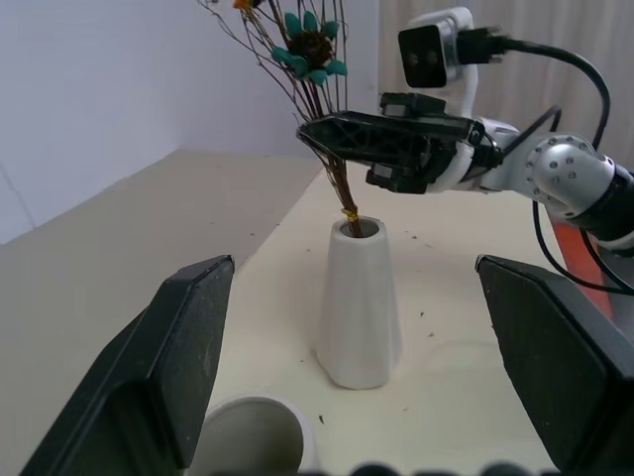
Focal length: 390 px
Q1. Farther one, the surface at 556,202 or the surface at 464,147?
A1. It would be the surface at 556,202.

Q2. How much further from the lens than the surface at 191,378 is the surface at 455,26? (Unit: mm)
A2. It's 168 mm farther away.

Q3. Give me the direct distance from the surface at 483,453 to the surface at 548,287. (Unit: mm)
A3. It comes to 263 mm.

